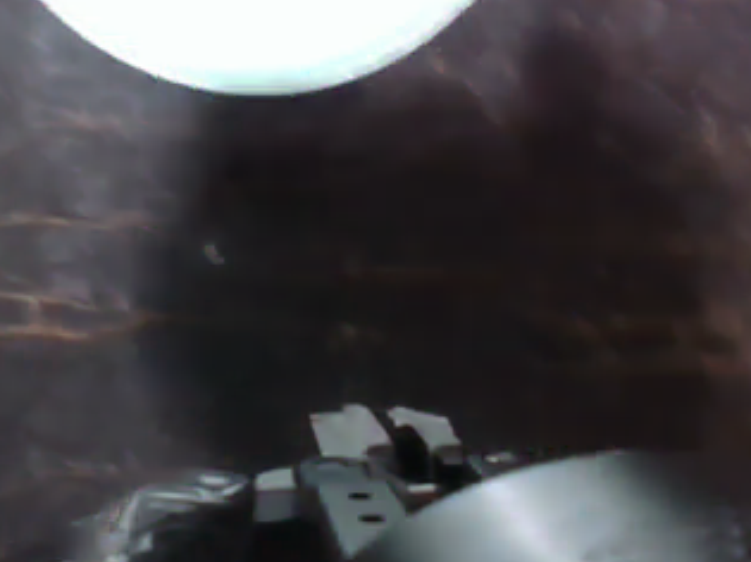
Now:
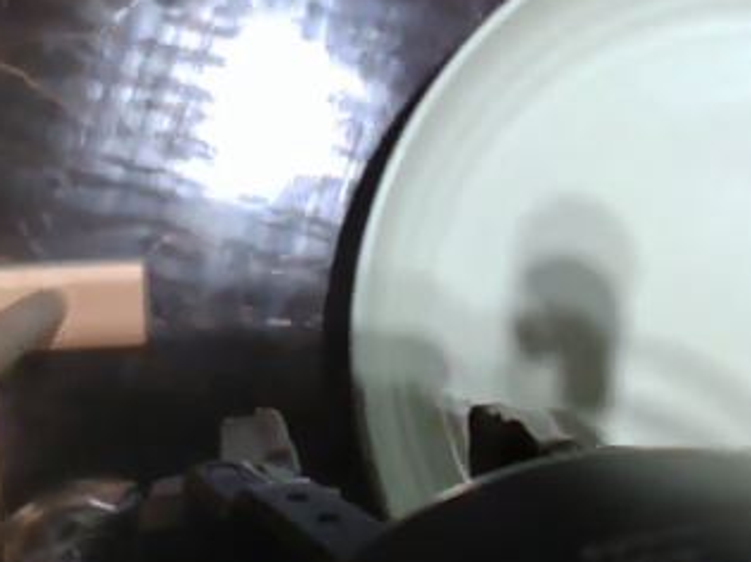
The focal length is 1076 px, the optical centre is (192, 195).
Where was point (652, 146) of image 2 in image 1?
out of view
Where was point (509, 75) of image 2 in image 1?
out of view
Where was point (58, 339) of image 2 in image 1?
out of view
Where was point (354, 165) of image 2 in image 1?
out of view
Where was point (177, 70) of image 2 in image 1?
out of view
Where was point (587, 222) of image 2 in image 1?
out of view
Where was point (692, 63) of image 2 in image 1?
out of view
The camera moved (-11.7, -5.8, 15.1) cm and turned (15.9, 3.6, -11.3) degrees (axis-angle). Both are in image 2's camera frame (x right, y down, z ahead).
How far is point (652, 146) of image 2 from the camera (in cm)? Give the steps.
Match in image 1: out of view, so can't triangulate
Estimated depth ~ 25.8 cm
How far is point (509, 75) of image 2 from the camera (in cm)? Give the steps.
Match in image 1: out of view, so can't triangulate
Estimated depth ~ 25.5 cm
